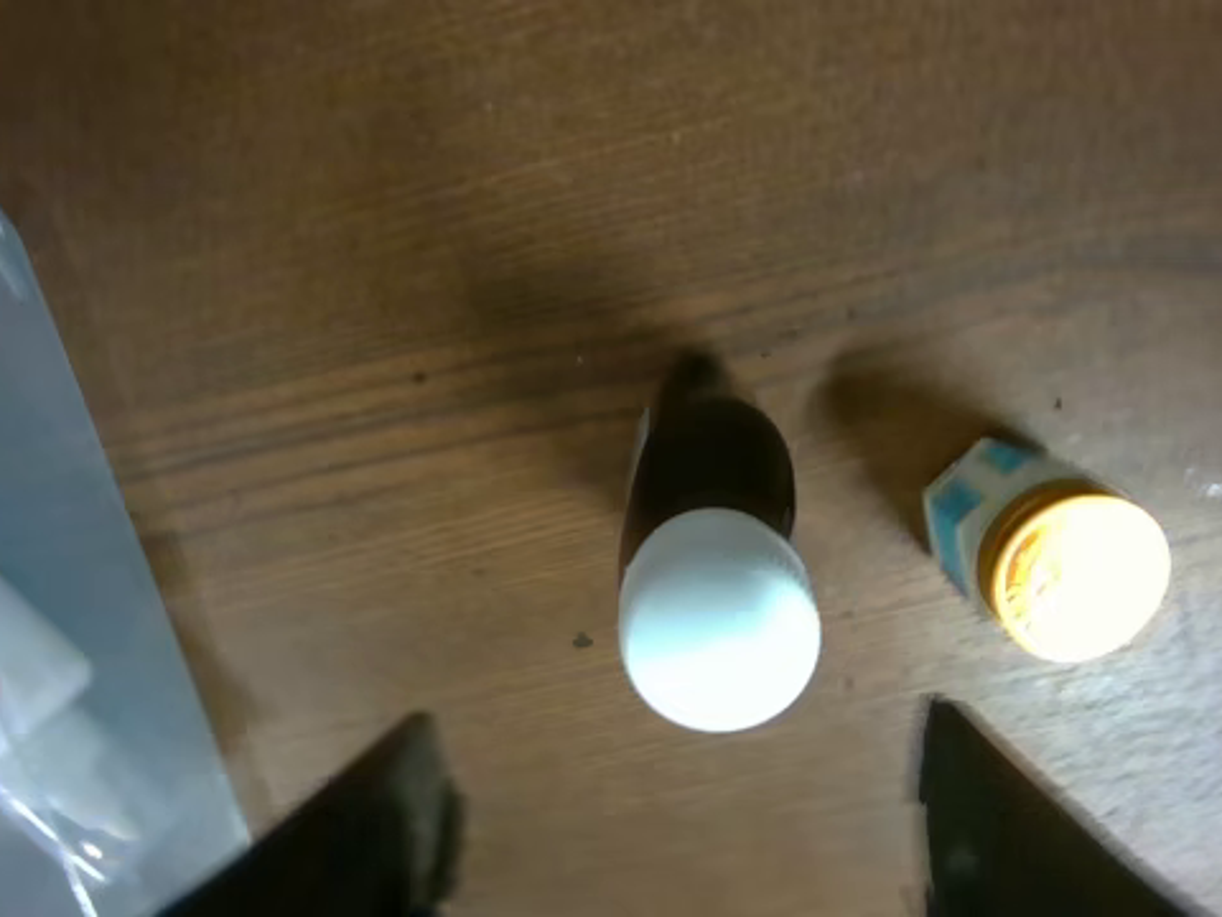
Is the container at (1047, 546)'s width bigger than 0.089 meters? (Y/N) N.
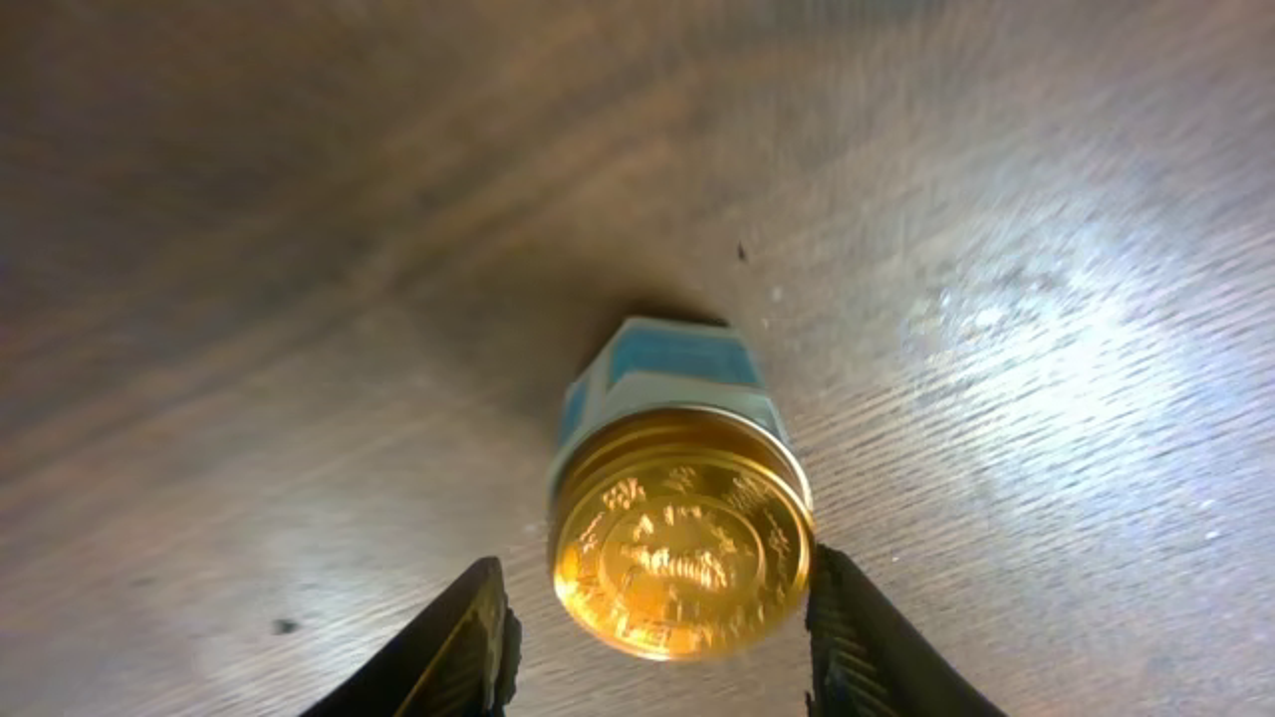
Is the gold-lidded jar's width bigger than 0.06 meters? (Y/N) N.
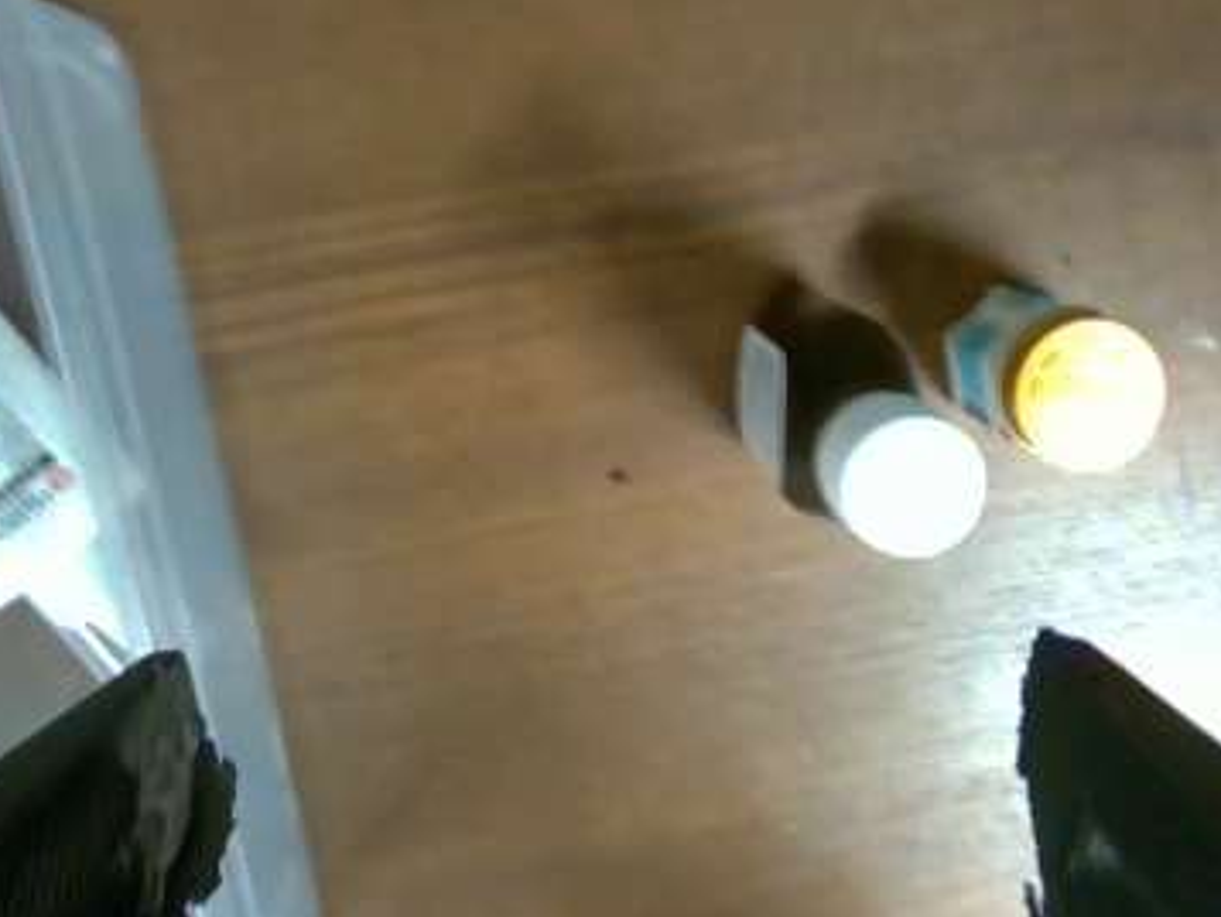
Is the white cap at (901, 467)'s width bigger than 0.02 meters? (Y/N) Y.
